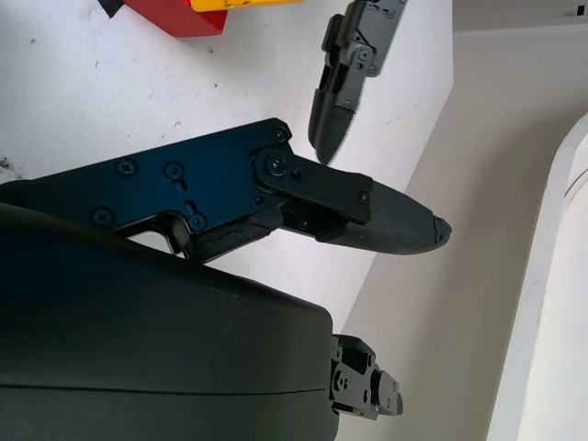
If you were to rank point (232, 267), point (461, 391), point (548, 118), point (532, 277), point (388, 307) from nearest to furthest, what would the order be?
1. point (232, 267)
2. point (532, 277)
3. point (461, 391)
4. point (388, 307)
5. point (548, 118)

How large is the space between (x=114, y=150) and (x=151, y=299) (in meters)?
0.21

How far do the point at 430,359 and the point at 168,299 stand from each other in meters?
0.93

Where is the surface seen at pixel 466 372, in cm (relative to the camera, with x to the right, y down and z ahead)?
(38.2, 35.1, 83.1)

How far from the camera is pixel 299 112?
0.40 m

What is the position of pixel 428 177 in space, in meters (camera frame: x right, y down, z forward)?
(0.408, -0.140, 1.159)

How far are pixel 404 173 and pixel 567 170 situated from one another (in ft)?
1.16

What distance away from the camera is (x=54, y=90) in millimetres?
199

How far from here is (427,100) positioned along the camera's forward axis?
0.80 meters

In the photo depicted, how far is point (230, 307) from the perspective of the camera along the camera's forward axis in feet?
0.23

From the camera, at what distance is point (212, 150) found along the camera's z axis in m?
0.09

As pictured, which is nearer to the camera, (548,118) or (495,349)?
(495,349)

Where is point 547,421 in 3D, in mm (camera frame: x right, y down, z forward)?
(482, 392, 703)

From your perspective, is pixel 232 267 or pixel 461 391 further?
pixel 461 391

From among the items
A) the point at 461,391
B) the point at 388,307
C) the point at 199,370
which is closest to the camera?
the point at 199,370

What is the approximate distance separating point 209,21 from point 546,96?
139.1 centimetres

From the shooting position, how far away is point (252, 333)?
0.07 meters

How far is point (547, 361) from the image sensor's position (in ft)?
2.49

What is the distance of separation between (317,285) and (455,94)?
111.2cm

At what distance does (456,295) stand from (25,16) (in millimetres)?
969

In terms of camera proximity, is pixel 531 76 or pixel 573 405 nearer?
pixel 573 405

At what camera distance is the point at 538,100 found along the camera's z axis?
122.9 centimetres

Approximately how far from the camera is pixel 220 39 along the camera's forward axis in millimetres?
287
